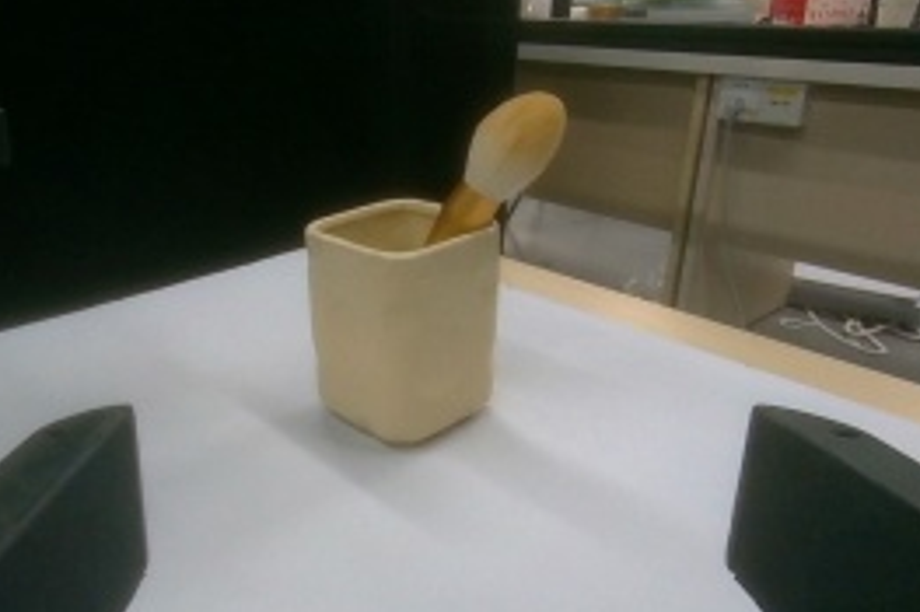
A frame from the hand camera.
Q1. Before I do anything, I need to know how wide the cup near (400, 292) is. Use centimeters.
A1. 9.6 centimeters

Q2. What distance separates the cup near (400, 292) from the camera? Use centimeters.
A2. 36.1 centimeters

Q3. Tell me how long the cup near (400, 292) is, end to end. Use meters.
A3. 0.140 meters

